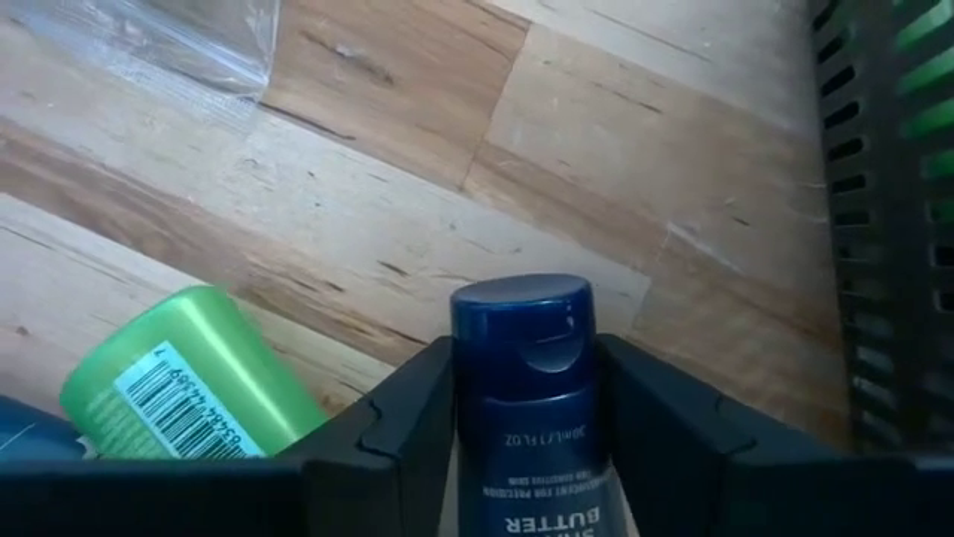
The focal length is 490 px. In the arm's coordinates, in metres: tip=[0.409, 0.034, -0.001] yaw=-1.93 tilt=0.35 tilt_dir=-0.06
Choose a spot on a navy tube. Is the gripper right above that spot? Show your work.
Navy tube: pixel (525, 391)
Where the gripper would land: (533, 350)
Offset right in the picture ≈ -0.001 m
Offset up in the picture ≈ -0.004 m
Picture right, in the arm's axes = (cos(yaw), sin(yaw)) = (cos(-1.93), sin(-1.93)) = (-0.352, -0.936)
Picture up, in the arm's axes = (-sin(yaw), cos(yaw)) = (0.936, -0.352)
Move = offset right · picture right + offset up · picture up = -0.001 · (-0.352, -0.936) + (-0.004) · (0.936, -0.352) = (-0.003, 0.002) m
Goal = tip + move = (0.409, 0.034) + (-0.003, 0.002) = (0.406, 0.036) m
Distance to move = √((-0.003)² + 0.002²) = 0.004 m
Lined up (within 0.02 m)? 0.004 < 0.02, so yes
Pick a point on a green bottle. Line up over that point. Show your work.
Green bottle: pixel (188, 379)
Where the gripper would land: (533, 350)
Offset right in the picture ≈ -0.066 m
Offset up in the picture ≈ -0.002 m
Picture right, in the arm's axes = (cos(yaw), sin(yaw)) = (cos(-1.93), sin(-1.93)) = (-0.352, -0.936)
Picture up, in the arm's axes = (-sin(yaw), cos(yaw)) = (0.936, -0.352)
Move = offset right · picture right + offset up · picture up = -0.066 · (-0.352, -0.936) + (-0.002) · (0.936, -0.352) = (0.021, 0.062) m
Goal = tip + move = (0.409, 0.034) + (0.021, 0.062) = (0.430, 0.096) m
Distance to move = √(0.021² + 0.062²) = 0.065 m
Lined up before the move (within 0.02 m)? 0.065 ≥ 0.02, so no
